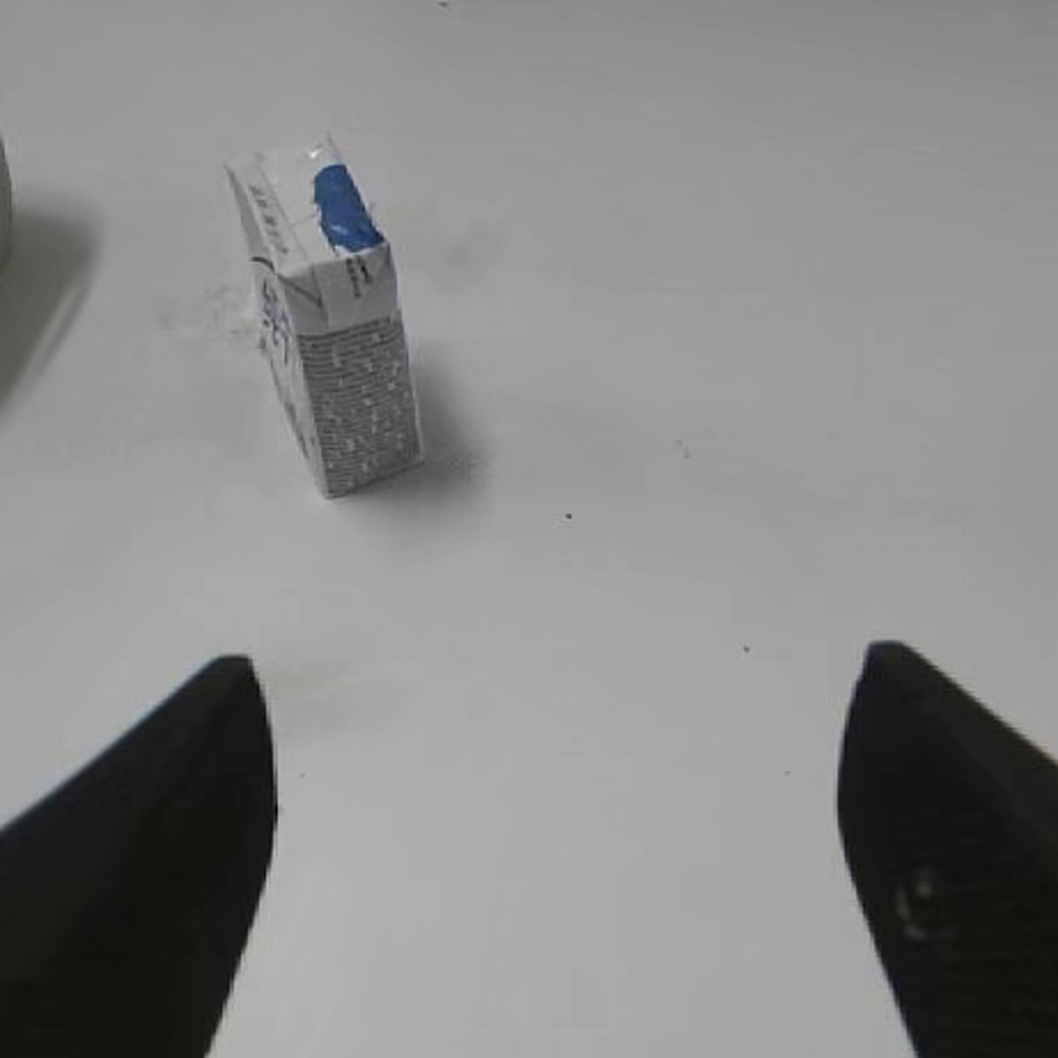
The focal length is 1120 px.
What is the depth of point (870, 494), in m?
0.406
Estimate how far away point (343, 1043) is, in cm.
29.3
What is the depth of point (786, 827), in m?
0.330
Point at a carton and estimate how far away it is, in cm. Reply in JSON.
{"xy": [324, 322], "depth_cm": 33.9}
